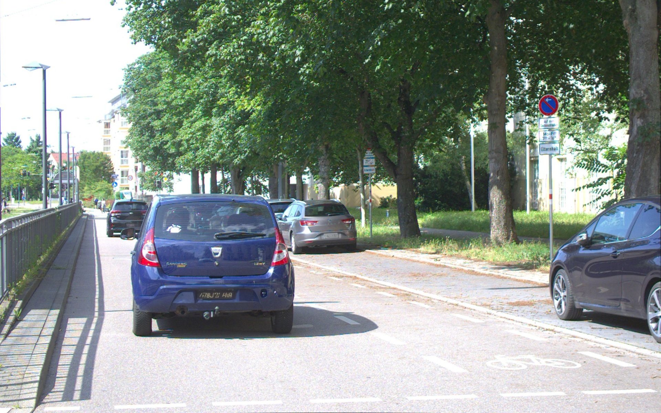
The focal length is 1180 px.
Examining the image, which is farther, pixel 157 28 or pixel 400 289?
pixel 157 28

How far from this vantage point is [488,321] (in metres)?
14.2

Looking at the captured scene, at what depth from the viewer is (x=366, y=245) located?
111 ft

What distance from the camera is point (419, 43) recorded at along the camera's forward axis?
1041 inches

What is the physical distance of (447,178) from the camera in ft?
237

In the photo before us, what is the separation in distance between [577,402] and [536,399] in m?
0.30

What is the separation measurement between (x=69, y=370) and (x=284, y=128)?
25.5m

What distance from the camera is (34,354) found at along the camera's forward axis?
32.8 ft

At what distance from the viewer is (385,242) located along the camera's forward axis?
114 feet

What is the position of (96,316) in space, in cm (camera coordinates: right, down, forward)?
(-285, 139, 1453)

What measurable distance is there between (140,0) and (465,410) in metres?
26.2

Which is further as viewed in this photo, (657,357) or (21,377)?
(657,357)

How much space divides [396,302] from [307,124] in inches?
725

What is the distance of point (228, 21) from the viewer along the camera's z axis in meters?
29.9

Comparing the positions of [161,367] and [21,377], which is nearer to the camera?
[21,377]

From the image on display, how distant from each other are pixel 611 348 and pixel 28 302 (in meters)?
6.69

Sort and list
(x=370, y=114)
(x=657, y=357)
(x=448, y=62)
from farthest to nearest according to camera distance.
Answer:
(x=370, y=114) > (x=448, y=62) > (x=657, y=357)

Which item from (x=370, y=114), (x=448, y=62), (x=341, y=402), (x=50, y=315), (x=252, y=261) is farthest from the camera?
(x=370, y=114)

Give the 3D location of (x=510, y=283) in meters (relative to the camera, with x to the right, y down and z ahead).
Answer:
(3.04, 1.34, 19.63)

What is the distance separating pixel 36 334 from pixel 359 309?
5309 millimetres

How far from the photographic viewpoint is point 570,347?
37.9 ft

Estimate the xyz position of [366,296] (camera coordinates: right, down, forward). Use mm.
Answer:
(573, 1420, 17864)

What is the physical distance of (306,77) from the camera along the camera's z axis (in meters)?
30.7
